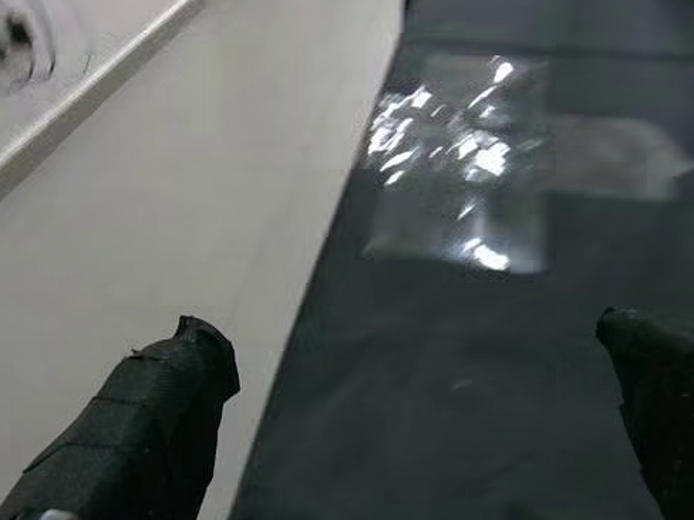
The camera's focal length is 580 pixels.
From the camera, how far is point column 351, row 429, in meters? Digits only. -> 0.148
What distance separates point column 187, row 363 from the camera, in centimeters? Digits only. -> 8.5
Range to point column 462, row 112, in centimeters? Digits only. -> 24.1
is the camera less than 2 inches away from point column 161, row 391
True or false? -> False
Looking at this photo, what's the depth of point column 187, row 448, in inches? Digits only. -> 3.2
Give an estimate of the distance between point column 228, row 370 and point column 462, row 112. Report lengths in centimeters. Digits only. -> 17.4
